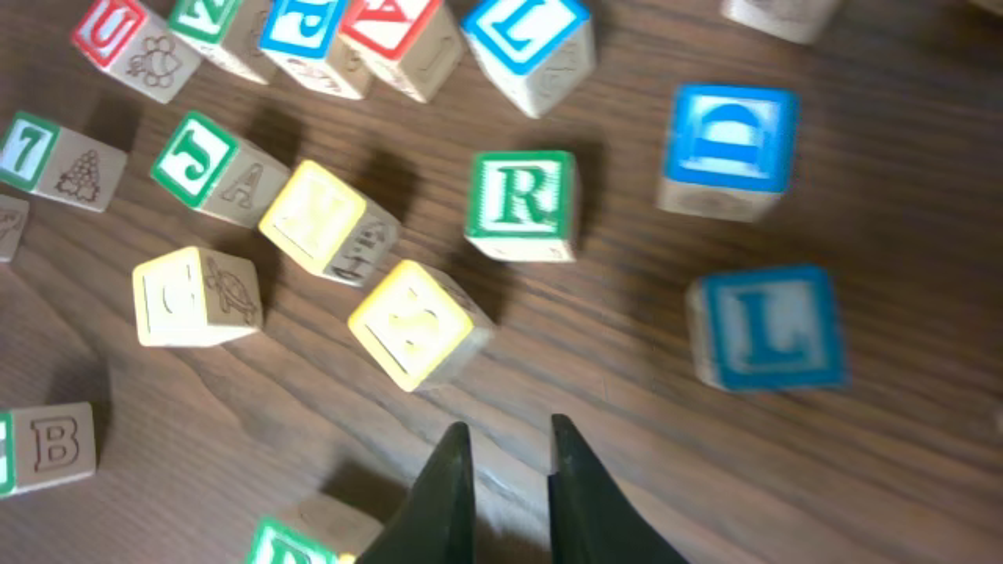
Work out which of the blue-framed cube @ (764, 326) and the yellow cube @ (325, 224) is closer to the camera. the blue-framed cube
